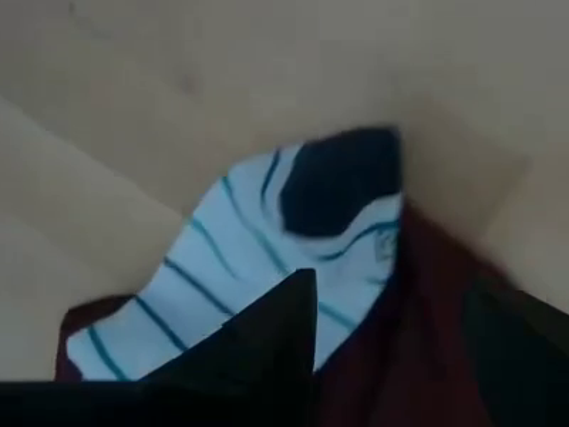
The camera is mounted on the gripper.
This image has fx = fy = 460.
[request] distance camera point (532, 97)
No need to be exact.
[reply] In this image, the depth of point (532, 97) is roughly 14 cm.
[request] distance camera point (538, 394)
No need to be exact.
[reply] In this image, the depth of point (538, 394) is roughly 7 cm.
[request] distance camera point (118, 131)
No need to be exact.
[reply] In this image, the depth of point (118, 131) is roughly 20 cm.
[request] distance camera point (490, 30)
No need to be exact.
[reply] In this image, the depth of point (490, 30) is roughly 14 cm.
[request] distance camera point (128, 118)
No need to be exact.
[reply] In this image, the depth of point (128, 118) is roughly 19 cm.
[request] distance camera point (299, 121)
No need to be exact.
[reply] In this image, the depth of point (299, 121) is roughly 17 cm.
